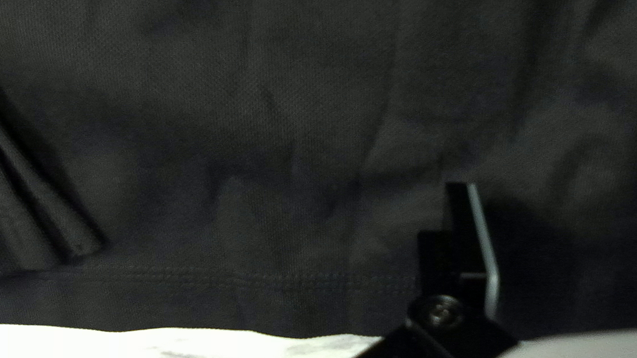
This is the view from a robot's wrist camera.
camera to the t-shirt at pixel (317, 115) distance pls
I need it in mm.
154 millimeters
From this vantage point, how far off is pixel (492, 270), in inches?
4.4 inches
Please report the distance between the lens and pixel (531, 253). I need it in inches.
6.4 inches
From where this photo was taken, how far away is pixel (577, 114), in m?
0.142 meters
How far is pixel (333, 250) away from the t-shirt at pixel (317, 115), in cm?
4.3 centimeters
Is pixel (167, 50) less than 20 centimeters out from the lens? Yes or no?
yes
